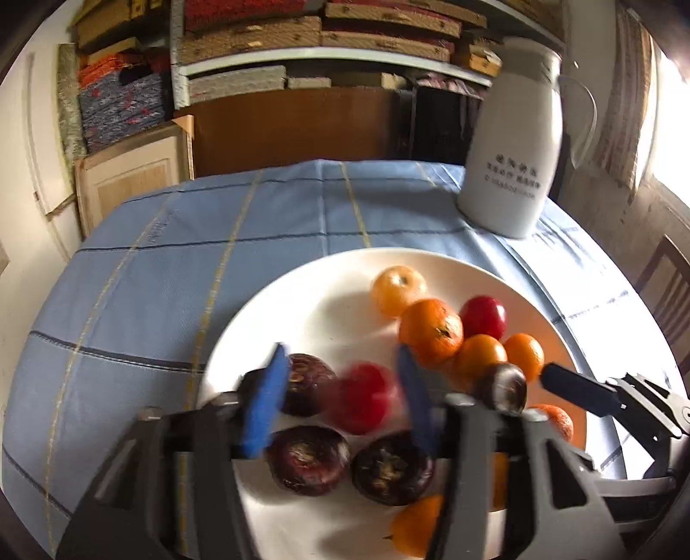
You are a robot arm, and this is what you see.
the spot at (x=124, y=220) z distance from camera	0.329 meters
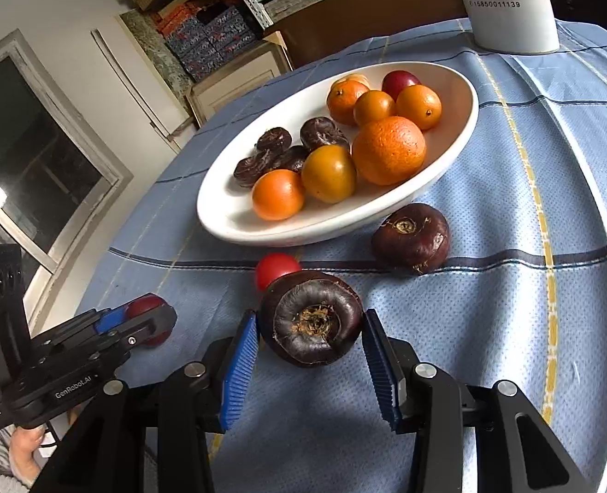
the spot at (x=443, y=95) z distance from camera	0.194 meters
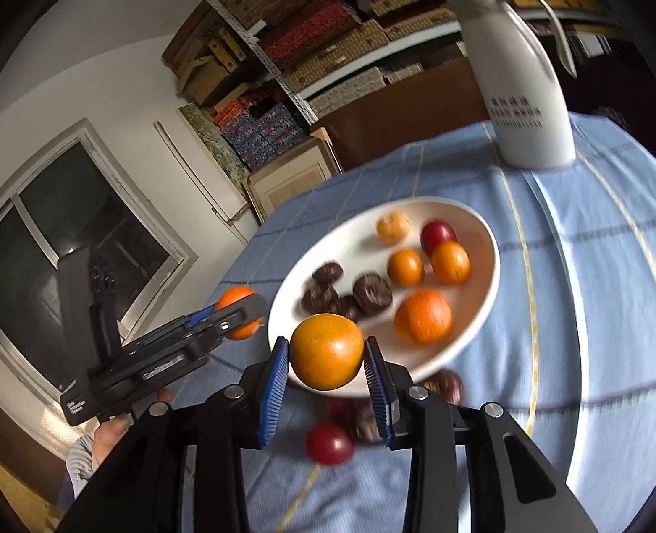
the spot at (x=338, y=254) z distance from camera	0.360 meters
